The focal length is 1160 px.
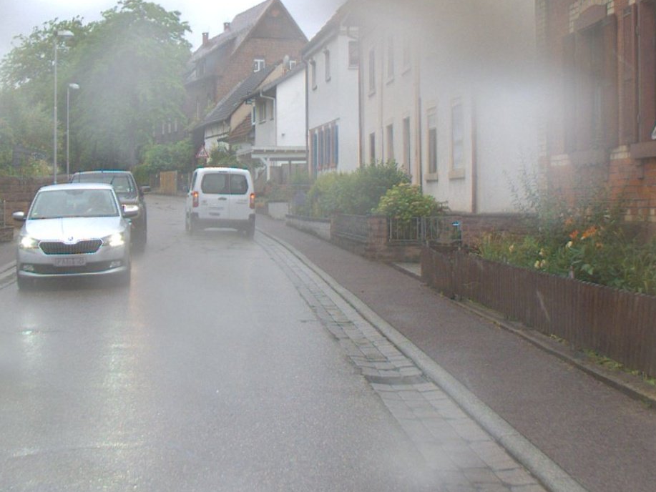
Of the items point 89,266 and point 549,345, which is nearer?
point 549,345

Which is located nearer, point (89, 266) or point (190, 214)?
point (89, 266)

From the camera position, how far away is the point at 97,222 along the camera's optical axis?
16639 mm

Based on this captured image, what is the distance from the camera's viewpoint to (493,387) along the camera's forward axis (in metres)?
8.56

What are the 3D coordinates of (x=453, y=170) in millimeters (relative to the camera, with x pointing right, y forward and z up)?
(2563, 23771, 1480)

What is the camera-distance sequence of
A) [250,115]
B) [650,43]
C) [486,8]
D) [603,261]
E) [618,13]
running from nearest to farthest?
[603,261]
[650,43]
[618,13]
[486,8]
[250,115]

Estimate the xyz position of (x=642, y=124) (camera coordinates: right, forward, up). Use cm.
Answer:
(356, 1332, 132)

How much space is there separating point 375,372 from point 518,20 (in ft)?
41.6

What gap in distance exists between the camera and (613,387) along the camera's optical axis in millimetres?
8591

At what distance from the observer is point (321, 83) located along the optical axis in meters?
48.3

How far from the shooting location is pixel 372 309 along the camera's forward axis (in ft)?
45.2

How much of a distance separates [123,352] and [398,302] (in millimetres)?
5029

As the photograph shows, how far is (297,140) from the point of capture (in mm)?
62882

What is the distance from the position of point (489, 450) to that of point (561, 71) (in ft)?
34.1

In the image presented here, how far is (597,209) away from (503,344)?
3281mm

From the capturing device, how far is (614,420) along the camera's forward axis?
7493mm

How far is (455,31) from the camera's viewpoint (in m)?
23.5

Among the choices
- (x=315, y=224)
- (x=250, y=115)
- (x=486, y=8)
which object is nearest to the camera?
(x=486, y=8)

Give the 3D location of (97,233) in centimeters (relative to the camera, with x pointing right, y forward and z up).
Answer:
(-332, 1651, 16)

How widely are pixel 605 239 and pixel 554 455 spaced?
23.2 feet

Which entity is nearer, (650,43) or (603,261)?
(603,261)

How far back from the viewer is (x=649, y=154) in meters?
13.1

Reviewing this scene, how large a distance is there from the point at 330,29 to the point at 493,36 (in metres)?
24.8
